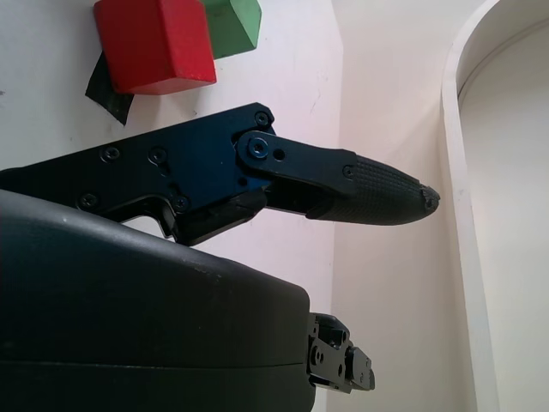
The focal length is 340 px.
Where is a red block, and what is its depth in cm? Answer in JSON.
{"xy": [157, 46], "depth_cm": 17.2}
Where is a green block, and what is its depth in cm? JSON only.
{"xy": [233, 19], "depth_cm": 24.3}
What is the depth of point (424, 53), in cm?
68.3
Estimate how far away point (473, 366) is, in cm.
38.1
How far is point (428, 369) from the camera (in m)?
0.460
